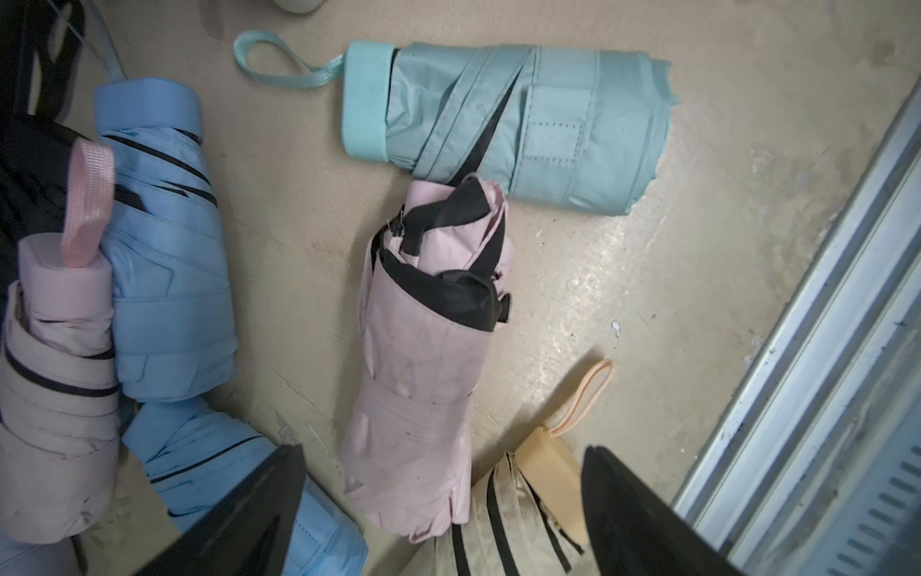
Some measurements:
in the picture, is the teal umbrella at pixel <524, 126> down or up relative to the pink umbrella at pixel <423, 358>?
A: down
B: up
B
Where is the teal umbrella at pixel <524, 126> vertically in the frame compared to the beige umbrella at pixel <514, 510>, up or down?
A: down
B: up
B
Is the pink umbrella at pixel <423, 358> wider than 3 cm across?
A: No
B: Yes
B
